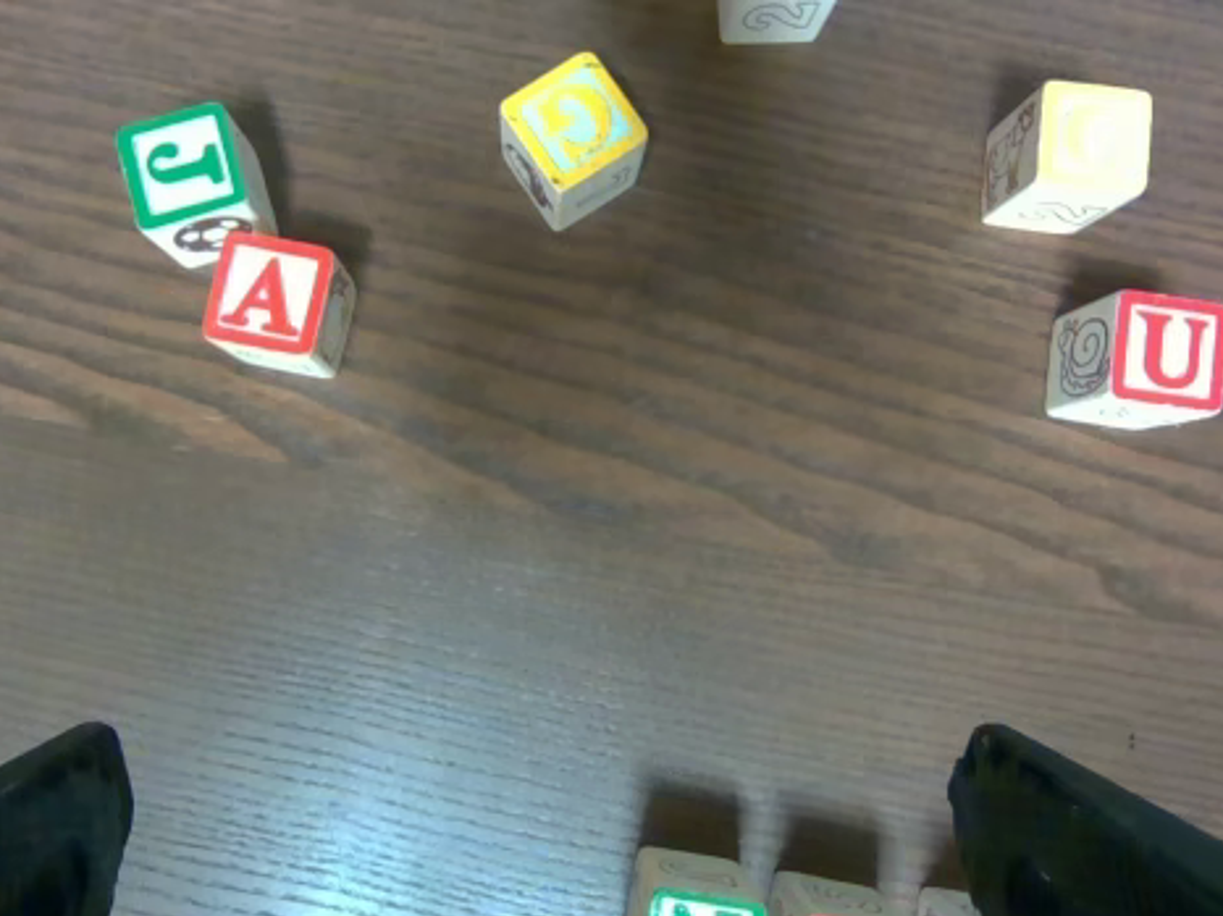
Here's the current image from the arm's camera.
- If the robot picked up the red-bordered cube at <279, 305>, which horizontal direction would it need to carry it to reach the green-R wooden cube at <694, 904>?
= right
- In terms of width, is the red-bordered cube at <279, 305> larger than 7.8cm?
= no
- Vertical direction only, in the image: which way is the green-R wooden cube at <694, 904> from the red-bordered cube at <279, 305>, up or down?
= down
